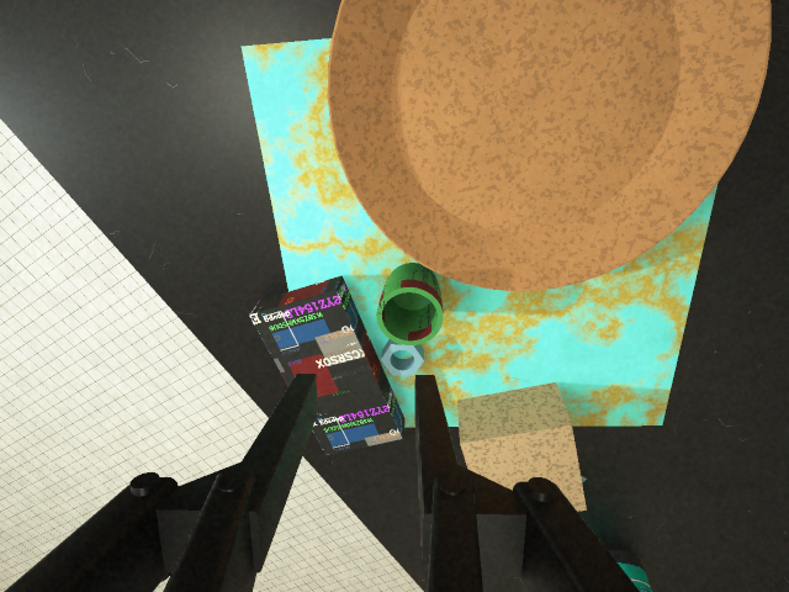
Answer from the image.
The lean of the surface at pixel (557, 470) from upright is 90 degrees.
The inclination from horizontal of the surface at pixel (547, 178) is 0 degrees.
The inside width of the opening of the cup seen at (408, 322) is 4.0 cm.
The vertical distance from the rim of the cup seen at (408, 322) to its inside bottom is 4.4 cm.
